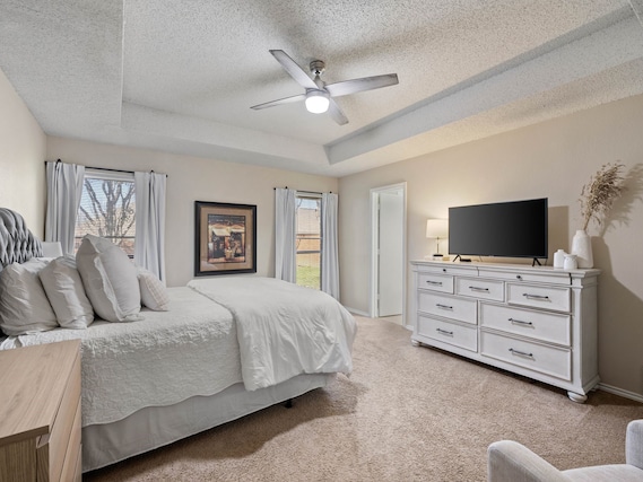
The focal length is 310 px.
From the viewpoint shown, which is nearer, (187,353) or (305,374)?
(187,353)

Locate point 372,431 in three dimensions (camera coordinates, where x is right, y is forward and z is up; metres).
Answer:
(0.34, 2.10, -1.28)

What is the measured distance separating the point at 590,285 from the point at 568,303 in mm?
298

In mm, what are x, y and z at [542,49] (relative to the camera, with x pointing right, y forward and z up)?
(1699, 2438, 1476)

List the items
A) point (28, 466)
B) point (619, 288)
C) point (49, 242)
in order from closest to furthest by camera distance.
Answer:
1. point (28, 466)
2. point (619, 288)
3. point (49, 242)

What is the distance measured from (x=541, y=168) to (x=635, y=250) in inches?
41.1

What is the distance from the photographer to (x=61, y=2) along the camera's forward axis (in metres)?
1.54

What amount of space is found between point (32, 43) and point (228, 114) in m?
1.95

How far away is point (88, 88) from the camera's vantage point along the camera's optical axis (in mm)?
2436

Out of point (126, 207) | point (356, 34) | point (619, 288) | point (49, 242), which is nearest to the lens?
point (356, 34)

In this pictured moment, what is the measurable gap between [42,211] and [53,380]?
3308 mm

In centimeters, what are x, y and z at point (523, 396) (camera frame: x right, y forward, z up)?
(166, 260, -128)

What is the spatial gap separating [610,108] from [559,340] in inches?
80.1

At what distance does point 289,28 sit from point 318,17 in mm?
226

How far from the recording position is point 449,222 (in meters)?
3.82

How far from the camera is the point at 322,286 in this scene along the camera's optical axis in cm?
563

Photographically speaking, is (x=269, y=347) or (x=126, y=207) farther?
(x=126, y=207)

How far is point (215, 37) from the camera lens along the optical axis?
2.27 metres

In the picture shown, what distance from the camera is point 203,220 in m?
4.42

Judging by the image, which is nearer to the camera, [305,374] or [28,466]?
[28,466]

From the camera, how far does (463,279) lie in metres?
3.33

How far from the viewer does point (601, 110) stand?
2.79 meters

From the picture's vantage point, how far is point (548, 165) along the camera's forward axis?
10.3 feet
